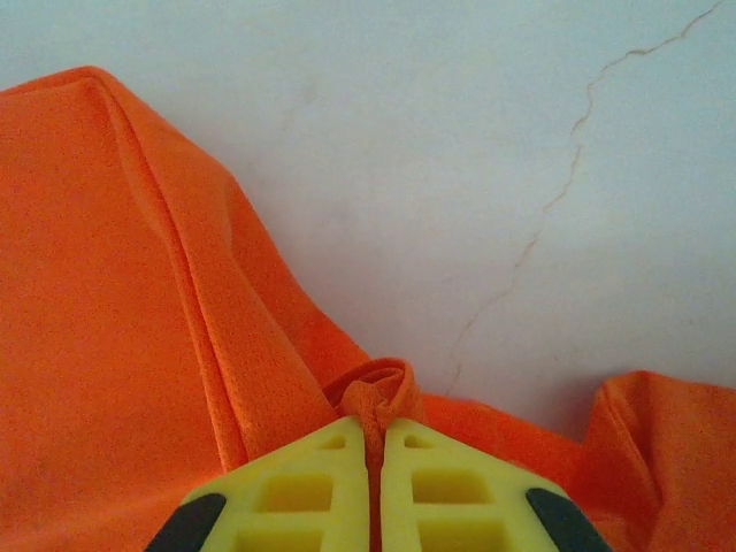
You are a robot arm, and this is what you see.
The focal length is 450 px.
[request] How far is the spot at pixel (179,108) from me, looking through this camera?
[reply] Roughly 0.185 m
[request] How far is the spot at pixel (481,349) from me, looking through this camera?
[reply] Roughly 0.195 m
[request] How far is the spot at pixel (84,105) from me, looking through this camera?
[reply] Roughly 0.171 m
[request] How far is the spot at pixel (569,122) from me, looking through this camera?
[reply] Roughly 0.195 m
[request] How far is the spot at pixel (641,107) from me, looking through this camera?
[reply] Roughly 0.197 m
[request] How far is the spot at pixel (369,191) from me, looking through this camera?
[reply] Roughly 0.190 m
